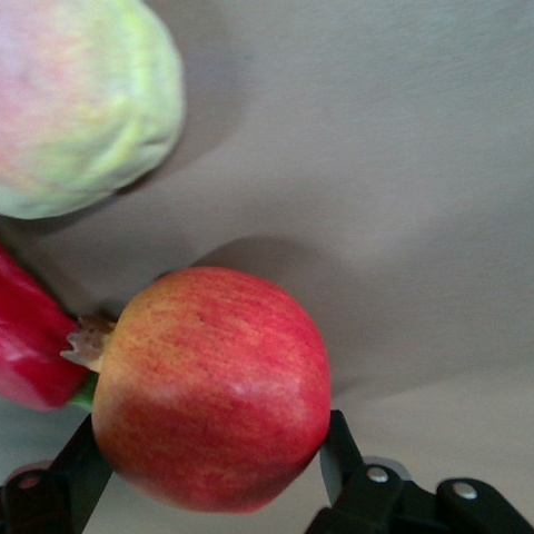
Question: Scanning the picture right to left like Arabic text, which would you reach first, the pinkish peach or the red-yellow apple?
Answer: the red-yellow apple

Question: If the photo were flipped horizontally, which side would the pinkish peach be on, right or left?
Answer: right

Question: If this photo were turned upside down, which would then appear lower in it: the red-yellow apple or the pinkish peach?
Answer: the pinkish peach

Question: In a top-to-bottom list of what's in the photo, would the red-yellow apple be placed ahead of the pinkish peach?
Answer: no

